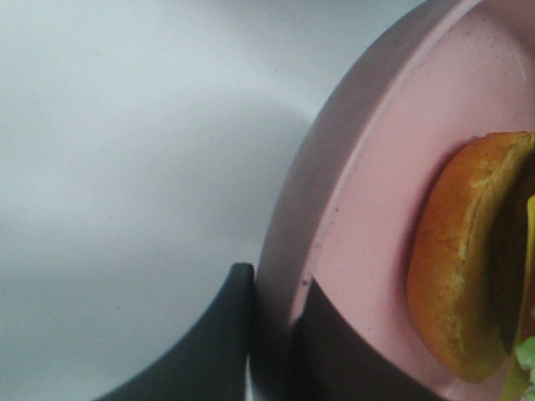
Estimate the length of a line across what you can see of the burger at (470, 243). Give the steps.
Physical size ≈ 9.1 cm
Edges: (470, 141), (470, 382)
Size in pixels = 382 − 141 = 241 px
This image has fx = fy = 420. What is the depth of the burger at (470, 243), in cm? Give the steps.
Distance = focal length × physical size ÷ size in pixels = 420 × 9.1 ÷ 241 = 15.9 cm
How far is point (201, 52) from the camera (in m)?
0.242
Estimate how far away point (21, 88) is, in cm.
18.4
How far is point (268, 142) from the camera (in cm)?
27.9
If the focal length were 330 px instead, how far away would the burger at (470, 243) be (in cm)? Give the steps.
Distance = focal length × physical size ÷ size in pixels = 330 × 9.1 ÷ 241 = 12.5 cm
